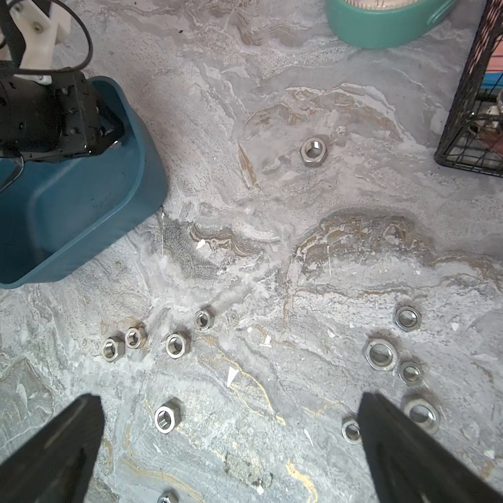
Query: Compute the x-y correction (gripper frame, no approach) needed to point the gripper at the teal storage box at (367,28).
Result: 126 millimeters right, 143 millimeters up
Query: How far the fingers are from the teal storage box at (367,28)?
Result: 325 millimeters
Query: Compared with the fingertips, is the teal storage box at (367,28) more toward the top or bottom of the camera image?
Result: top
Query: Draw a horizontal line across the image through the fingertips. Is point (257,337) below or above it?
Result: above
